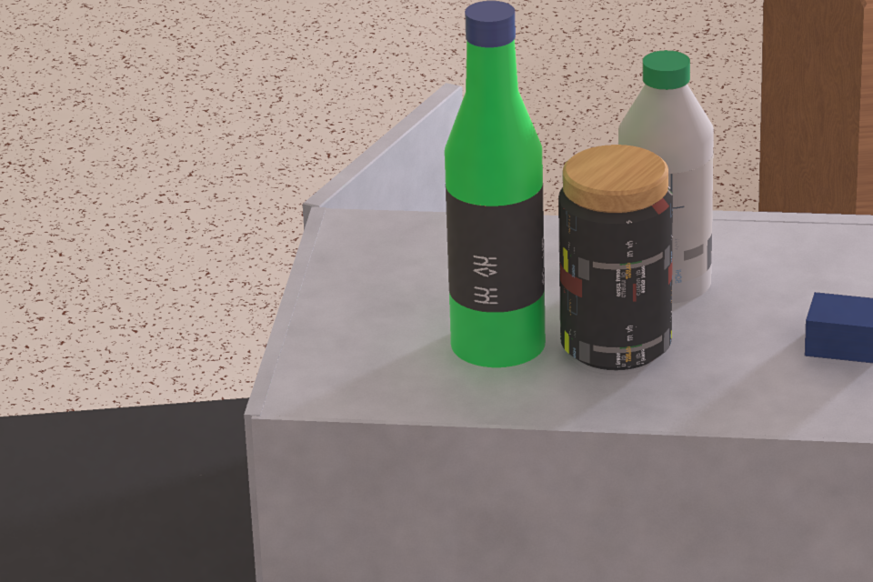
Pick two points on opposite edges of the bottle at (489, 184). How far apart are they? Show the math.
Real size ≈ 5.9 cm
Opposite edges: (446, 185), (542, 183)
Apparent size = sqrt((542 - 446)^2 + (185 - 183)^2) = 96 px
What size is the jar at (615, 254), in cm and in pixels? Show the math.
Real size ≈ 13.9 cm
Opposite edges: (615, 145), (615, 369)
Apparent size = 369 - 145 = 224 px
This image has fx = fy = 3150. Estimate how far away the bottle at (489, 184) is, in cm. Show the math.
Depth = focal length * real size / apparent size = 3150 * 5.9 / 96 = 193.6 cm
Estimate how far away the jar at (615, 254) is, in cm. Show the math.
Depth = focal length * real size / apparent size = 3150 * 13.9 / 224 = 195.5 cm
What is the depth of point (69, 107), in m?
4.73
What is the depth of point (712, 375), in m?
1.95
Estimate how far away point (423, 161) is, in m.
2.29
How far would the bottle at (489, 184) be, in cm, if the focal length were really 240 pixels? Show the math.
Depth = focal length * real size / apparent size = 240 * 5.9 / 96 = 14.8 cm
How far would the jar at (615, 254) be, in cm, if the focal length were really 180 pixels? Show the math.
Depth = focal length * real size / apparent size = 180 * 13.9 / 224 = 11.2 cm
